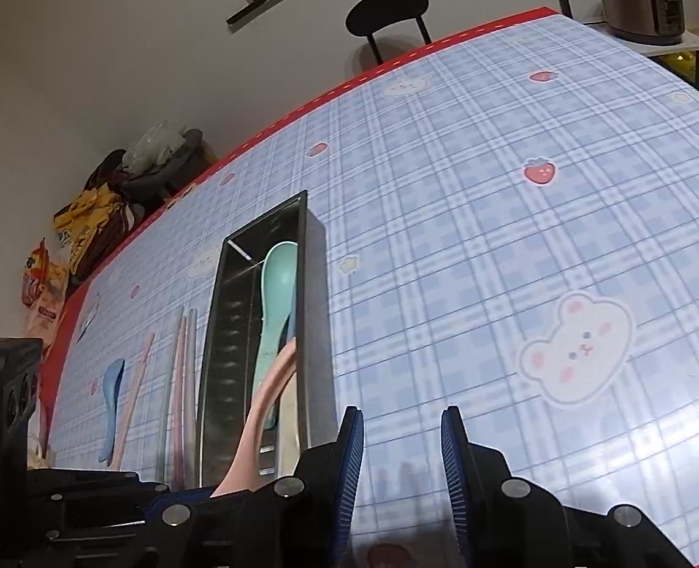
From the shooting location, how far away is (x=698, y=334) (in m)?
0.130

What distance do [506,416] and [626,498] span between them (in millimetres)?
76

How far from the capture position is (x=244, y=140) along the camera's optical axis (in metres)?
1.314

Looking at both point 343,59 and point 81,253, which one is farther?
point 343,59

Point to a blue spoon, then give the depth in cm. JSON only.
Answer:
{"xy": [111, 402], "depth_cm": 38.5}

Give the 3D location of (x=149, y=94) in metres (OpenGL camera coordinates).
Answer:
(-0.745, 0.697, -1.115)

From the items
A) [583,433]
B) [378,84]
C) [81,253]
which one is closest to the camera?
[583,433]

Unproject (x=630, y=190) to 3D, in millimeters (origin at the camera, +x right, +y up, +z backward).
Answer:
(183, 68, -195)

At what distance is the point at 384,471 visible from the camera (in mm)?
187

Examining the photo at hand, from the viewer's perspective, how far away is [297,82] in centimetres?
116.9

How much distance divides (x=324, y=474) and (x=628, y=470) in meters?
0.143

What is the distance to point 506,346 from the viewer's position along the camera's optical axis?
19.0cm

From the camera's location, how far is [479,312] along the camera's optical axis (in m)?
0.210

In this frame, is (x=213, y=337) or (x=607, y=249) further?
(x=213, y=337)

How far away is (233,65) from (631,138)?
124.9 centimetres

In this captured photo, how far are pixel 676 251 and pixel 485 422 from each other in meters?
0.153

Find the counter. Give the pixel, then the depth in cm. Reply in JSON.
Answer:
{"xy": [524, 254], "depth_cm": 21.4}

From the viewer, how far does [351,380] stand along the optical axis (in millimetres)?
232

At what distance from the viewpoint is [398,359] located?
0.222 meters
